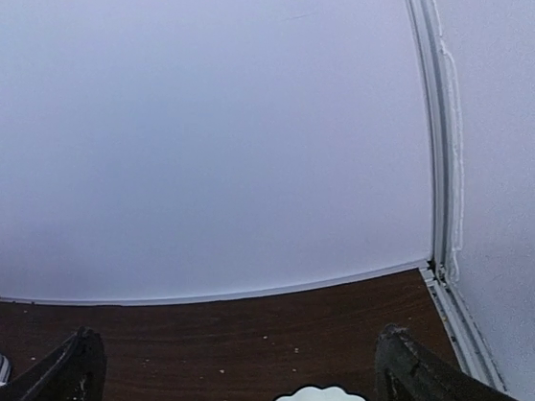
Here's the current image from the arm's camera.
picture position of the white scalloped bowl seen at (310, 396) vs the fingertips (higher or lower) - lower
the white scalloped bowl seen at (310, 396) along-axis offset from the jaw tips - 5 inches
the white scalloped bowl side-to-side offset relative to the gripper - 3 inches to the right
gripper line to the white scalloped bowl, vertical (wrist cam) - 11 inches down
